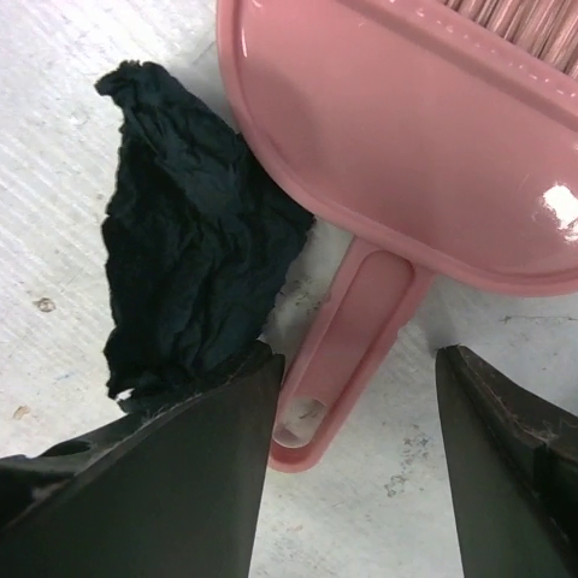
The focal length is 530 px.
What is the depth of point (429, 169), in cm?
12.4
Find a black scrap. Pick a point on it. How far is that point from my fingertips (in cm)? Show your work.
Where the fingertips would meet: pixel (355, 352), depth ~ 14.9 cm
Black scrap: pixel (184, 277), depth ~ 12.4 cm
Ahead = object depth - fingertip depth = 12.4 - 14.9 = -2.5 cm
Right of the fingertips ~ -4.0 cm
Down from the fingertips ~ -2.1 cm
Total distance = sqrt(ahead**2 + right**2 + down**2) = sqrt((-2.5)**2 + (-4.0)**2 + (-2.1)**2) = 5.2 cm
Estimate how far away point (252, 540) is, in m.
0.118
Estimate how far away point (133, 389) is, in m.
0.137
